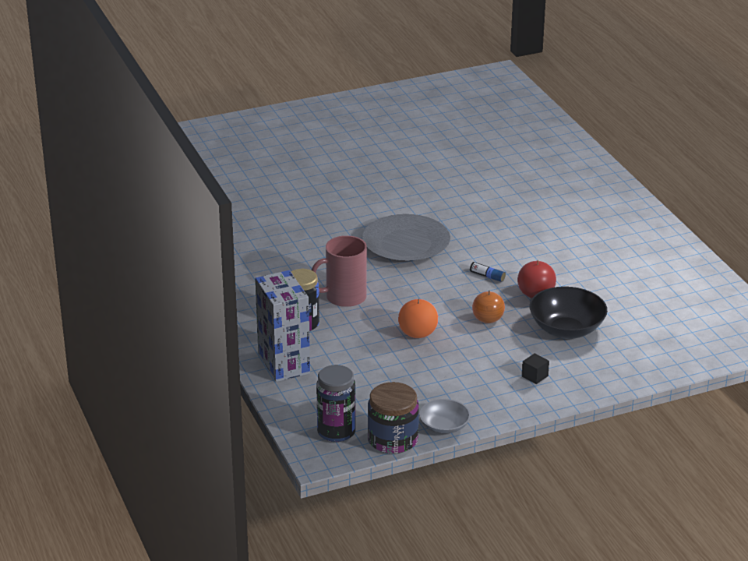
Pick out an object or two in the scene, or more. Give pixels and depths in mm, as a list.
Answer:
- mug (345,270): 3443 mm
- bowl (568,312): 3460 mm

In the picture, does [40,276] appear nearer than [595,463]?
No

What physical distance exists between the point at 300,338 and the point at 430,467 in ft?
3.099

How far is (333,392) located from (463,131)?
1.157 m

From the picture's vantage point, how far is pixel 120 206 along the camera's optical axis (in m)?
3.354

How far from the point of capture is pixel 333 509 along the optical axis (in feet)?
13.067

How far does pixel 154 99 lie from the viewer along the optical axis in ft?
9.701

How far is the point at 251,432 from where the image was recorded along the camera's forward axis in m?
4.213

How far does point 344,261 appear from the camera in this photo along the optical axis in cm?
343.1

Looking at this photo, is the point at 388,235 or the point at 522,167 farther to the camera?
the point at 522,167

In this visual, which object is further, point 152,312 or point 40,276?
point 40,276

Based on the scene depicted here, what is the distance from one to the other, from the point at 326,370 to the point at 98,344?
0.927 meters

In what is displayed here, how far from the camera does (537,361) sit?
327.9 centimetres

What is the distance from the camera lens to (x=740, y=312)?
11.403ft

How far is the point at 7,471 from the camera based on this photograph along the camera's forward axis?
409.2cm

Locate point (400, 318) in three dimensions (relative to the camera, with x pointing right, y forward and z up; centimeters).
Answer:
(4.9, 337.9, -7.0)

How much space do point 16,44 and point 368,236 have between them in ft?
8.567

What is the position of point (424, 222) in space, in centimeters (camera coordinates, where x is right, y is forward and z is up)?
(10.3, 372.0, 11.9)
